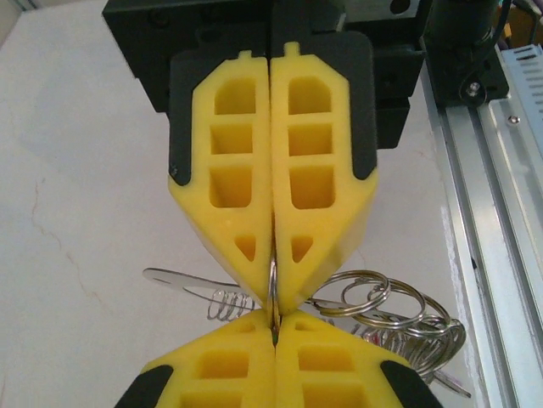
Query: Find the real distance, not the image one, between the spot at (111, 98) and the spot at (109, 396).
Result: around 38.4 cm
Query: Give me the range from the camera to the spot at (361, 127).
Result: around 8.0 cm
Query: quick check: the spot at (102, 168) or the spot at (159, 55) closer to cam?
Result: the spot at (159, 55)
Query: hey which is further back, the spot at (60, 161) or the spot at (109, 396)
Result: the spot at (60, 161)
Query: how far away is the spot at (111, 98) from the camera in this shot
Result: around 47.9 cm
